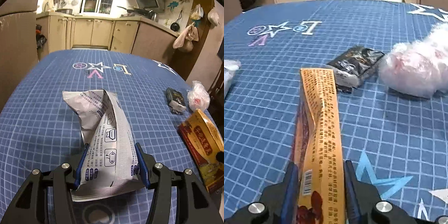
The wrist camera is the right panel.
Input: What is the distance between the camera and the yellow box located at [321, 166]?
[A] 0.105 metres [B] 0.162 metres [C] 0.383 metres [D] 0.249 metres
Output: A
Input: What is the distance between the camera and the surface at [361, 122]?
[A] 0.196 metres [B] 0.388 metres
Output: A
Input: What is the distance between the camera and the surface at [258, 107]?
[A] 0.222 metres [B] 0.470 metres [C] 0.105 metres
Output: A
Input: What is the distance between the camera and the surface at [368, 141]?
[A] 0.181 metres [B] 0.368 metres
Output: A
Input: What is the distance between the camera and the surface at [228, 52]?
[A] 0.334 metres [B] 0.188 metres
Output: A
Input: What is the distance between the camera and the surface at [230, 34]?
[A] 1.640 metres [B] 0.402 metres [C] 0.812 metres [D] 3.311 metres
Output: B
Input: What's the depth to the surface at [344, 102]?
[A] 0.021 metres [B] 0.046 metres [C] 0.216 metres [D] 0.100 metres
Output: C
Input: what is distance of the surface at [404, 124] to the camera
[A] 0.664 metres [B] 0.437 metres [C] 0.190 metres [D] 0.288 metres
Output: C
